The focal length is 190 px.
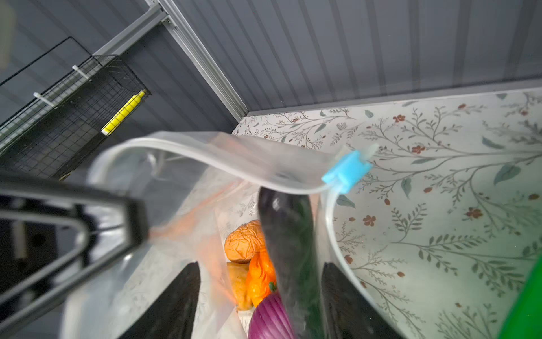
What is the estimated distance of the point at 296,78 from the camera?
516 mm

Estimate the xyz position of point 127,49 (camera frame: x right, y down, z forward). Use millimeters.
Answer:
(-350, -283, 498)

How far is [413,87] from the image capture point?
37.8cm

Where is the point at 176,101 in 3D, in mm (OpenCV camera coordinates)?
(-271, -189, 607)

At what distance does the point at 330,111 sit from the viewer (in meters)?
0.462

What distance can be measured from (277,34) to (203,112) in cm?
35.3

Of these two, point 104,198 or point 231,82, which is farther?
point 231,82

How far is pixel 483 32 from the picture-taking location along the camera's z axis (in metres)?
0.275

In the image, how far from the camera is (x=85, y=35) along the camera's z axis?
1.463ft

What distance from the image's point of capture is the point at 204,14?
0.512 m

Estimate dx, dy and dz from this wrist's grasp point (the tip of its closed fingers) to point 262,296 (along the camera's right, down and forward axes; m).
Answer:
(0.003, 0.093, 0.127)

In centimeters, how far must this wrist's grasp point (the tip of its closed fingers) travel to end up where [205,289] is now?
17.5

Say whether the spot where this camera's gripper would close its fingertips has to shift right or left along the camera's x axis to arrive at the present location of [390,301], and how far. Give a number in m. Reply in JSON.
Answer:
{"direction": "right", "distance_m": 0.148}

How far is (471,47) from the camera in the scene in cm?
29.3

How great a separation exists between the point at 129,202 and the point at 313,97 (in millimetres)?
543

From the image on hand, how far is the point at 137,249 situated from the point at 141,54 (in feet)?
2.083

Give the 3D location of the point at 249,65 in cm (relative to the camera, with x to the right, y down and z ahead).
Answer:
(-3.5, -27.9, 57.0)

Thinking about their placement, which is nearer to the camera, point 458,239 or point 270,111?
point 458,239

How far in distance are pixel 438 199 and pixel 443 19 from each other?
0.253 m

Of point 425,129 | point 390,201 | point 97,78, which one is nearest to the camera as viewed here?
point 390,201

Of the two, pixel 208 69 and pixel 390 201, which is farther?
pixel 208 69

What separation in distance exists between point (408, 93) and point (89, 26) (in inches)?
28.86

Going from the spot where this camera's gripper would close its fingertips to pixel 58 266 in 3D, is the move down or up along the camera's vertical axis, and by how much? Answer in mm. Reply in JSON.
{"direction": "up", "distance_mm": 22}

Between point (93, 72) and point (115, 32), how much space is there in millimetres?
122

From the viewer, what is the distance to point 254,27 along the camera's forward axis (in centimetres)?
46.2

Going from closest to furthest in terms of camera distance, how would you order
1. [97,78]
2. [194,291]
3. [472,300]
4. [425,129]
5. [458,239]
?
1. [194,291]
2. [472,300]
3. [458,239]
4. [425,129]
5. [97,78]

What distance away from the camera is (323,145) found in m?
0.409
